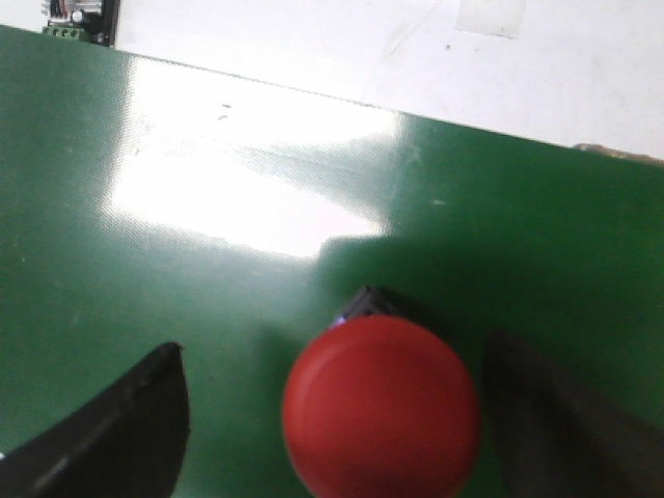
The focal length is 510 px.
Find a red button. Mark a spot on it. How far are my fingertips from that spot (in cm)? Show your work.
Where the fingertips would meet: pixel (338, 376), depth ≈ 11.7 cm
Red button: pixel (381, 412), depth ≈ 9.6 cm
Ahead = object depth − fingertip depth = 9.6 − 11.7 = -2.1 cm
Right of the fingertips ≈ 0.8 cm
Down from the fingertips ≈ 0.1 cm
Total distance = √(ahead² + right² + down²) = √((-2.1)² + 0.8² + 0.1²) = 2.2 cm
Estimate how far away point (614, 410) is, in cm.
8.1
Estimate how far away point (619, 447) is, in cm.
7.0
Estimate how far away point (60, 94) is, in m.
0.183
